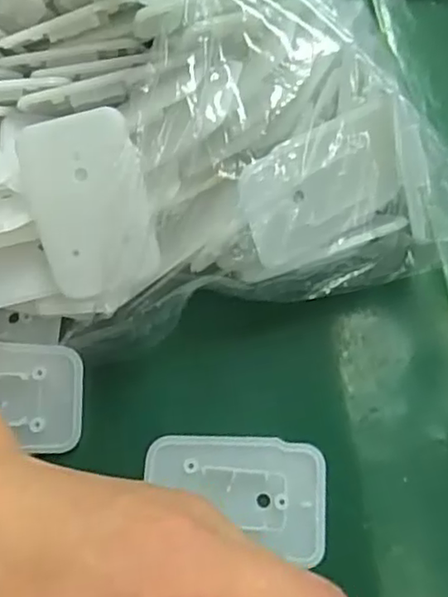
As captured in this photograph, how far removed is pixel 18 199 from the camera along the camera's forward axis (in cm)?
24.5

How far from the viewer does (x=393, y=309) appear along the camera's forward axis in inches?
10.80

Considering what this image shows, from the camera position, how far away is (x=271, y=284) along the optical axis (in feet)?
0.822

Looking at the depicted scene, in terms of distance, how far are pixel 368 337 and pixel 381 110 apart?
93 mm

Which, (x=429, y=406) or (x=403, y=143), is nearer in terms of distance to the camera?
(x=403, y=143)

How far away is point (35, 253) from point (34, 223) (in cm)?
2.4

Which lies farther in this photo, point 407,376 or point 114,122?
point 407,376

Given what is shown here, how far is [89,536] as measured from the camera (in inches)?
6.22

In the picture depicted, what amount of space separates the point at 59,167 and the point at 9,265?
0.051 metres

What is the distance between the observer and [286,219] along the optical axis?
23.3 cm

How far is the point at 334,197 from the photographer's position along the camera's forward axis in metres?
0.236

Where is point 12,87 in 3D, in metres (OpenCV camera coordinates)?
(-0.093, -0.093, 0.275)

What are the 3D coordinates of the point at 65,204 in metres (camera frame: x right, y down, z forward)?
(-0.061, -0.036, 0.244)

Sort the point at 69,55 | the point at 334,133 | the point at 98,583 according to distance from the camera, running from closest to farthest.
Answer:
the point at 98,583
the point at 334,133
the point at 69,55

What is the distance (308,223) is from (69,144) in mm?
96

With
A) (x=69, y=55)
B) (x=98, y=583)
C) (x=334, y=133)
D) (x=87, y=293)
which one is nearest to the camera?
(x=98, y=583)

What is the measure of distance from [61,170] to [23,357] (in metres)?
0.080

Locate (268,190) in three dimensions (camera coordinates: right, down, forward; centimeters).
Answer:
(1.6, -3.8, 22.4)

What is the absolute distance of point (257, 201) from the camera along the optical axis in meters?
0.225

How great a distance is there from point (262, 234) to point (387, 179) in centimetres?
5.2

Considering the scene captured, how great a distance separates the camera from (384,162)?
0.238 metres

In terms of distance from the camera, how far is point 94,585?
153 mm
